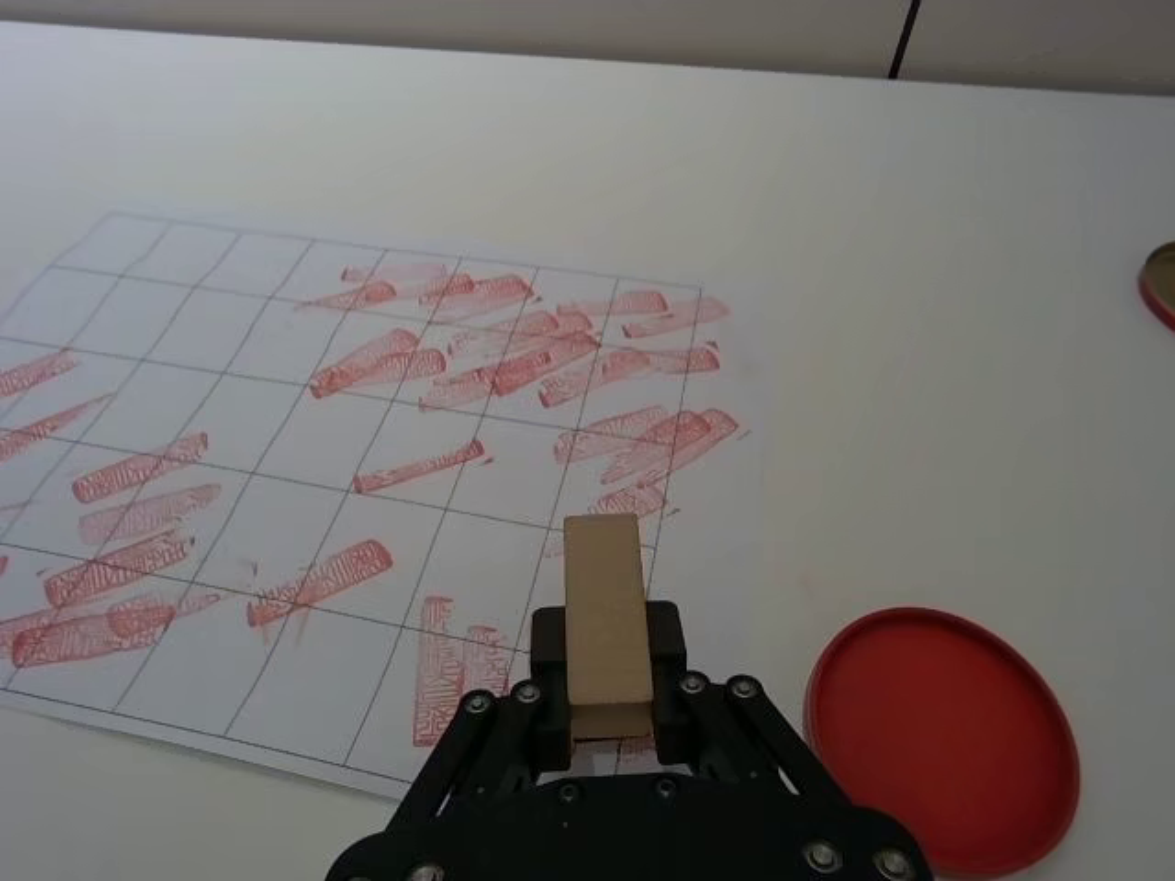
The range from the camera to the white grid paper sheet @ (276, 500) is 0.232 m.
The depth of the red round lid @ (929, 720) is 0.188 m.
